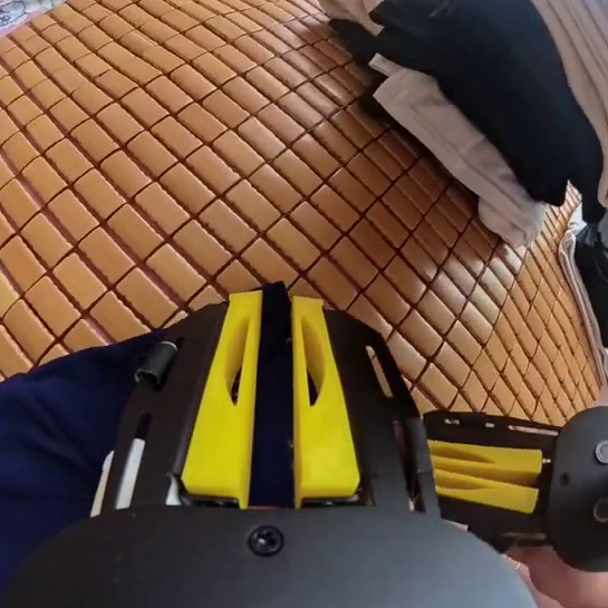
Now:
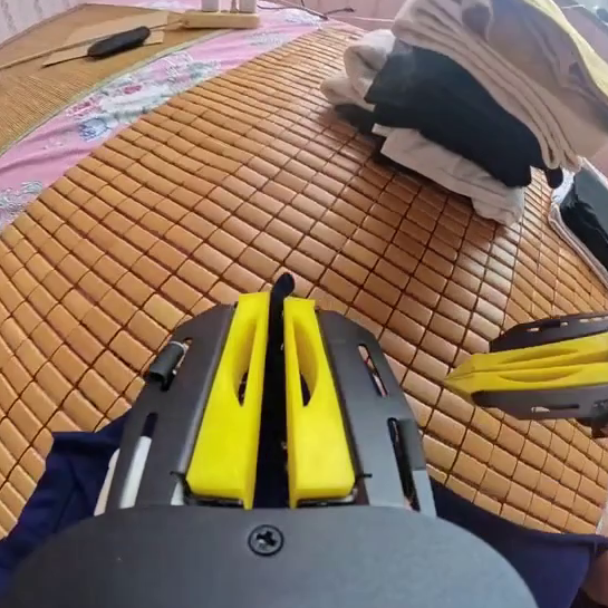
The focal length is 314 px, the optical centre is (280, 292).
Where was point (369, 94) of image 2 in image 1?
[379, 10]
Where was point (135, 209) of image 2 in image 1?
[4, 123]
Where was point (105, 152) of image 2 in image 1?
[4, 44]
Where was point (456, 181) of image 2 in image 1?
[467, 168]
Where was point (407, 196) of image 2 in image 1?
[393, 169]
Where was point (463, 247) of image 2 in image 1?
[449, 259]
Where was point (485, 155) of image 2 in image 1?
[520, 148]
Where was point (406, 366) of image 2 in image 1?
hidden
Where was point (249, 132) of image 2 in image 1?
[193, 30]
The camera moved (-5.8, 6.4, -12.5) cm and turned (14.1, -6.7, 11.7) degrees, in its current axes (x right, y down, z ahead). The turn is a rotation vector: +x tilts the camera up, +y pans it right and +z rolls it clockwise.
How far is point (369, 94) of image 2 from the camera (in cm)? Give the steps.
Same point in image 1: (379, 10)
Lens distortion: too large to triangulate
Depth ≈ 38.7 cm
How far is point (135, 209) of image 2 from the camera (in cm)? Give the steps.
Same point in image 1: (4, 123)
Lens distortion: too large to triangulate
Depth ≈ 37.0 cm
